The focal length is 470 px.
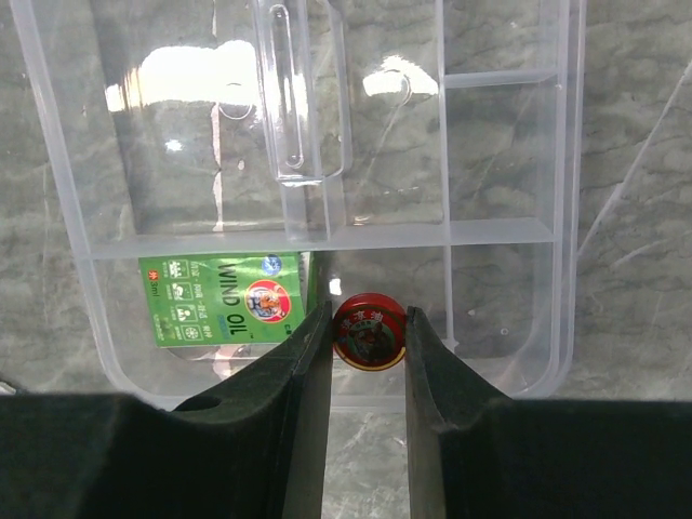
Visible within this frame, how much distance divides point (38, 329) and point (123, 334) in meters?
0.037

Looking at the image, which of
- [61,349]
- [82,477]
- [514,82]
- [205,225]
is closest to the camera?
[82,477]

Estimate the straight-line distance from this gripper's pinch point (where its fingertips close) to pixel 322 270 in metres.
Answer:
0.030

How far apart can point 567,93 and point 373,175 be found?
67 mm

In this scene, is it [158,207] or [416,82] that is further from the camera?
[158,207]

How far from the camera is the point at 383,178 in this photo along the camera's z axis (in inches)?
6.22

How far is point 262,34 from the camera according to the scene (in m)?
0.153

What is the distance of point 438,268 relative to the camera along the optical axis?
0.536 ft

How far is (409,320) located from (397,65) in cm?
8.1

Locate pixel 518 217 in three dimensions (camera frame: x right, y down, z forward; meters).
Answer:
(0.058, -0.014, 0.153)

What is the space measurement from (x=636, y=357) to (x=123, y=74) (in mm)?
204

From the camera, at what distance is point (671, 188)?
14.2 cm

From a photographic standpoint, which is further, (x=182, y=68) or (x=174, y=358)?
(x=174, y=358)

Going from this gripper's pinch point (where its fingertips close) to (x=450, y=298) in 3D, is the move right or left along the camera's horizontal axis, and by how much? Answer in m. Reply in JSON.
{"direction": "right", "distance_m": 0.029}

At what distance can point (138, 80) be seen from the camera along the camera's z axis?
6.47 inches

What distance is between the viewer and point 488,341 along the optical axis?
0.167 m

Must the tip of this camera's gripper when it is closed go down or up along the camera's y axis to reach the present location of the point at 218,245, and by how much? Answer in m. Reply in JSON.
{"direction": "up", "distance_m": 0.023}

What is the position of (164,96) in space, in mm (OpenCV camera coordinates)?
(-61, -55, 164)

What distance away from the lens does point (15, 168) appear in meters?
0.182

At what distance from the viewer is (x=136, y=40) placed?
6.32 inches

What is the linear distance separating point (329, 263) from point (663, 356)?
12.4 centimetres

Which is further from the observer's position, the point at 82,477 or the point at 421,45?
the point at 421,45

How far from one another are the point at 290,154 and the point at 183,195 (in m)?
0.042

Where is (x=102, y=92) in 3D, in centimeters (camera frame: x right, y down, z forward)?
(-8.3, -5.7, 16.8)

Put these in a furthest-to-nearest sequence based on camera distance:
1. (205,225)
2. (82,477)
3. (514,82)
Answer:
(205,225), (514,82), (82,477)

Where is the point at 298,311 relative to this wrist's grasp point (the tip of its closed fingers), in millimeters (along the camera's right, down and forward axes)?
(-23, -1, 4)

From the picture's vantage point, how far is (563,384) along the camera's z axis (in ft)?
0.546
